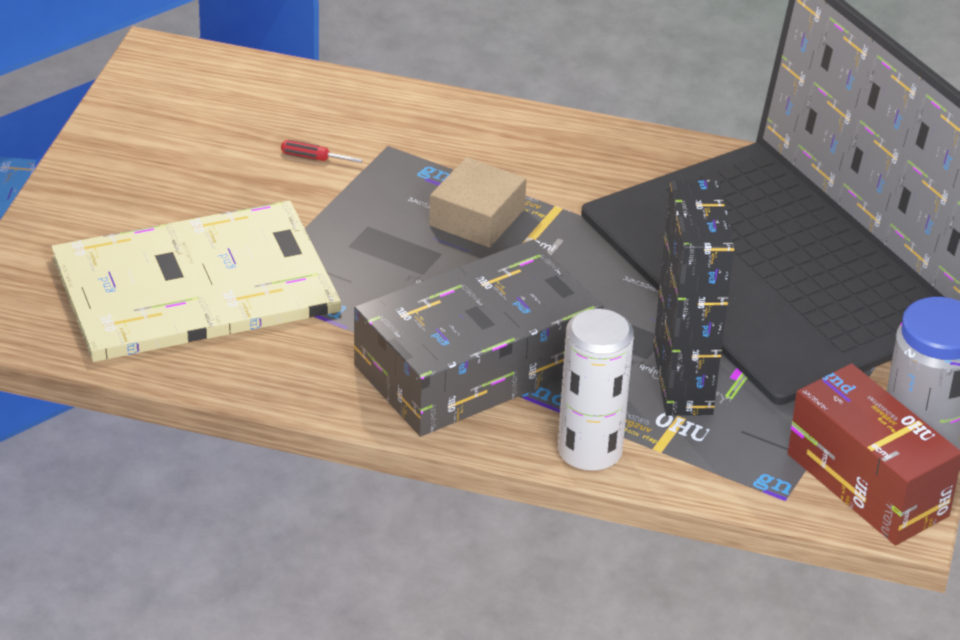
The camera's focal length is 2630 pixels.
camera to the surface at <956, 76> longer than camera to the can at <595, 389>?
Answer:
Yes.
Give me the range from the camera to the laptop at <823, 203>.
Answer:
Around 2.41 m.
Of the two, the screwdriver at <311, 151> and the box at <874, 454>, which one is farther back?
Answer:
The screwdriver.
Of the two, the surface at <705, 482> and the surface at <617, 32>, which one is farther back?
Answer:
The surface at <617, 32>.
Less than 4.7 m from the camera: is that where the surface at <680, 314> is?
Answer:
Yes.
What distance separates the surface at <113, 291> from the camera?
Answer:
Around 2.27 m.
The surface at <257, 210>: less than 5 m from camera?
Answer:
Yes.
